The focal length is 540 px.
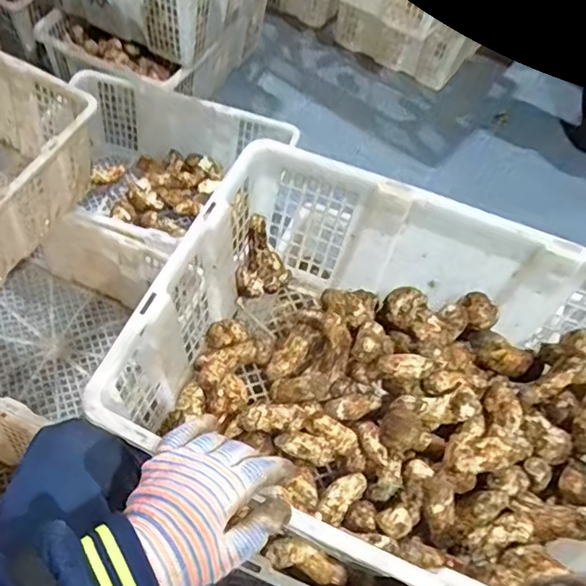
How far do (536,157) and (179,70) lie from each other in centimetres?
78.0

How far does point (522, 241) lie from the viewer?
22.42 inches

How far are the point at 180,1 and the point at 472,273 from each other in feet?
2.453

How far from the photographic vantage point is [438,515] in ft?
1.609

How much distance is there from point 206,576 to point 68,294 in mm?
752

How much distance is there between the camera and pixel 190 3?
1.043 m

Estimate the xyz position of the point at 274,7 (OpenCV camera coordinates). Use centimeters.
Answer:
(-6.7, -65.7, 148.1)

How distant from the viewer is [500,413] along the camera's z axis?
1.903 feet

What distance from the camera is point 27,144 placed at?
915 millimetres

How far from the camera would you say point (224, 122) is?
43.02 inches

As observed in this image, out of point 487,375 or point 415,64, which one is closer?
point 487,375

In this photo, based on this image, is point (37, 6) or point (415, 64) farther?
point (415, 64)

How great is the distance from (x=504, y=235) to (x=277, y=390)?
0.261 meters

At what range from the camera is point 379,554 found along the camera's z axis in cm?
37.4

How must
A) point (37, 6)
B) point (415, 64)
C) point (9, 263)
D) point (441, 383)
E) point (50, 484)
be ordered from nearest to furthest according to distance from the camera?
point (50, 484) → point (441, 383) → point (9, 263) → point (37, 6) → point (415, 64)

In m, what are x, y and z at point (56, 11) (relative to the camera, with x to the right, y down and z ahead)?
(-0.487, -0.550, 1.166)

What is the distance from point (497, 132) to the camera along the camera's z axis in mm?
1388

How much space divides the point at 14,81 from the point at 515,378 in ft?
2.685

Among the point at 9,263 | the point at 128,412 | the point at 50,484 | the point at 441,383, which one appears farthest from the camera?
the point at 9,263

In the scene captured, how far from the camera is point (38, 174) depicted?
76.1 cm

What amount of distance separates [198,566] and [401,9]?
1189 mm

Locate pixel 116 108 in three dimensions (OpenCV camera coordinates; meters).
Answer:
(-0.360, -0.354, 1.132)
